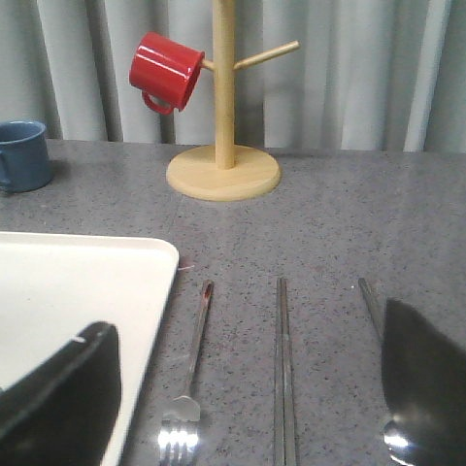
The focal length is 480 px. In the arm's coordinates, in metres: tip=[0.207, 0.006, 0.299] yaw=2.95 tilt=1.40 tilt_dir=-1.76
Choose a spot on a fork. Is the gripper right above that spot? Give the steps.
Fork: at (177, 439)
Spot straight below the gripper: below the picture
Error right in the picture ~ -0.056 m
Error up in the picture ~ 0.110 m
Picture right, in the arm's axes = (cos(yaw), sin(yaw)) = (cos(2.95), sin(2.95)) = (-0.982, 0.190)
Picture up, in the arm's axes = (-sin(yaw), cos(yaw)) = (-0.190, -0.982)
Move = error right * picture right + error up * picture up = -0.056 * (-0.982, 0.190) + 0.110 * (-0.190, -0.982) = (0.034, -0.119) m
New position = tip + move = (0.207, 0.006) + (0.034, -0.119) = (0.241, -0.113) m
Distance to move = sqrt(0.034**2 + (-0.119)**2) = 0.124 m
Lined up (within 0.02 m)? 0.124 >= 0.02, so no
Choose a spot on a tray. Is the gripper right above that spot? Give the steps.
Tray: at (17, 293)
Spot straight below the gripper: below the picture
Error right in the picture ~ -0.211 m
Error up in the picture ~ 0.249 m
Picture right, in the arm's axes = (cos(yaw), sin(yaw)) = (cos(2.95), sin(2.95)) = (-0.982, 0.190)
Picture up, in the arm's axes = (-sin(yaw), cos(yaw)) = (-0.190, -0.982)
Move = error right * picture right + error up * picture up = -0.211 * (-0.982, 0.190) + 0.249 * (-0.190, -0.982) = (0.160, -0.285) m
New position = tip + move = (0.207, 0.006) + (0.160, -0.285) = (0.367, -0.279) m
Distance to move = sqrt(0.160**2 + (-0.285)**2) = 0.327 m
Lined up (within 0.02 m)? 0.327 >= 0.02, so no
